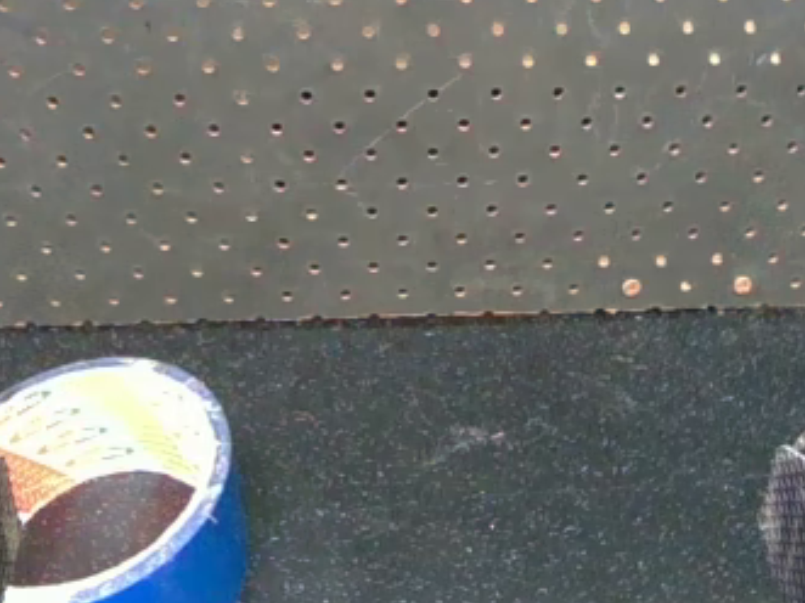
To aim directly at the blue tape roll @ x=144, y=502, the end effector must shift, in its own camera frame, down.
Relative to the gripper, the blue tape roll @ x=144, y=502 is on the left.
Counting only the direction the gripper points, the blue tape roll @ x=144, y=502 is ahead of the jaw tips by 5 inches.
